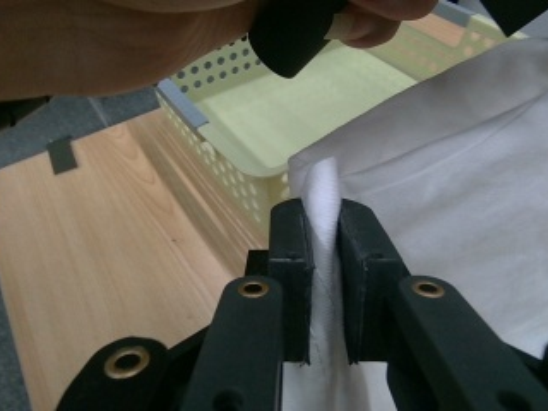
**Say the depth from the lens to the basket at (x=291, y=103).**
39.3 centimetres, roughly.

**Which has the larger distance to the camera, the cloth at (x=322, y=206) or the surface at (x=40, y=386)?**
Looks like the surface at (x=40, y=386).

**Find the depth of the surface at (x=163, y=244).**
The surface at (x=163, y=244) sits about 28.7 centimetres away.

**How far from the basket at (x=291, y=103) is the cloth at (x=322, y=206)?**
Best guess: 31.6 centimetres.

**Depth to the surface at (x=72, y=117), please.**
136.6 centimetres, roughly.

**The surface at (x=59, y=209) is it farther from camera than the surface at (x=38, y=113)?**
nope

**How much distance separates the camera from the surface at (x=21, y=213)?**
Somewhere near 31.0 centimetres.

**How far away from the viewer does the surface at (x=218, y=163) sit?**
Somewhere near 29.1 centimetres.

